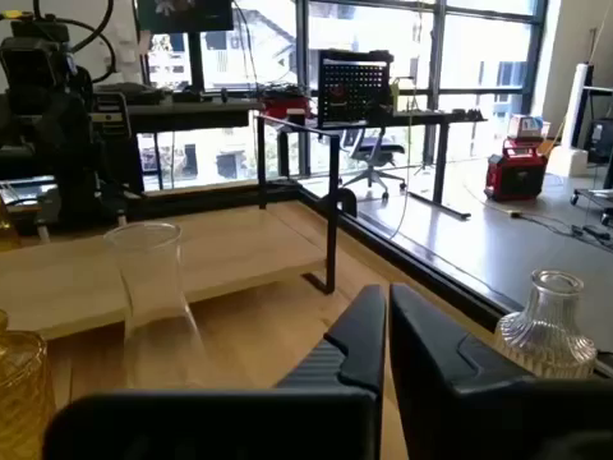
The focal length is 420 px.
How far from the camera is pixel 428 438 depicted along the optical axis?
6.8 centimetres

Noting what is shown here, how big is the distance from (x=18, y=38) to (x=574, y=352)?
0.606 metres

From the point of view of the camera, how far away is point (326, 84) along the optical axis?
2.164 meters

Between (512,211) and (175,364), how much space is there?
144.41 inches

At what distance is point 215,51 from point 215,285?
322.2cm

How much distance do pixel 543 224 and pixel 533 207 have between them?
440 mm

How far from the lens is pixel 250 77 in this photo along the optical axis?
340.2cm

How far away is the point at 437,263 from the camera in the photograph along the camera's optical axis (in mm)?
519

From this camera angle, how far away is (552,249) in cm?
266.6

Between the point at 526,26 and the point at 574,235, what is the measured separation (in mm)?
2685

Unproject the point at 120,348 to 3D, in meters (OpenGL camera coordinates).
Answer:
(-0.167, -0.107, -0.394)

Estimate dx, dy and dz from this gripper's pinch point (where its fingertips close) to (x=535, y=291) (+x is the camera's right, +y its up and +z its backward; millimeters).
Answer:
(115, -18, -128)

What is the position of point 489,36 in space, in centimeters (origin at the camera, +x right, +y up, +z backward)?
(191.8, 202.6, -417.8)

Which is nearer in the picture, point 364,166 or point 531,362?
point 531,362

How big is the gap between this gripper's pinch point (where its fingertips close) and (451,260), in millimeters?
2615

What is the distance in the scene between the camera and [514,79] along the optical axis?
4.471 metres

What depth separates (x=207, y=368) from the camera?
14.29 inches

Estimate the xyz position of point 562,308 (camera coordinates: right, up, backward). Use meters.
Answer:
(0.146, -0.045, -0.224)

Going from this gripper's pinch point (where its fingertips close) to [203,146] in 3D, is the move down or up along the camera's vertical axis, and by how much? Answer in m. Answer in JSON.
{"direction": "up", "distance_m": 0.560}

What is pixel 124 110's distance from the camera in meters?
0.551

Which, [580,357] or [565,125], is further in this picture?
[565,125]

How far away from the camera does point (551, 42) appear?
421.5 cm

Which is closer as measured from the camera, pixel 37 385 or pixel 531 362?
pixel 531 362

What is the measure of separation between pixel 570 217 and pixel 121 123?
11.867 ft

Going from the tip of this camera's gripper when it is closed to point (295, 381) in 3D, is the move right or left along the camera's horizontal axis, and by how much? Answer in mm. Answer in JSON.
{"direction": "left", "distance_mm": 23}

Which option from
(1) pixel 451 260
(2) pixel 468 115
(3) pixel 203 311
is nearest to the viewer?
(3) pixel 203 311

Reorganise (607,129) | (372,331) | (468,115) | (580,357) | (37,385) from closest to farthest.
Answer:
(372,331)
(580,357)
(37,385)
(468,115)
(607,129)
